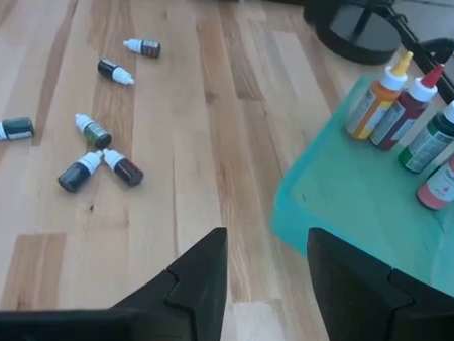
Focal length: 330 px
- If one sentence says the bigger orange bottle at pixel (380, 96) is not left of centre and another says the bigger orange bottle at pixel (380, 96) is not right of centre, which sentence is wrong, the first or the second?
- The second.
- To move the small red bottle at pixel (408, 109) toward the frame edge it is already nearest, should the wrist yaw right or left?
- Left.
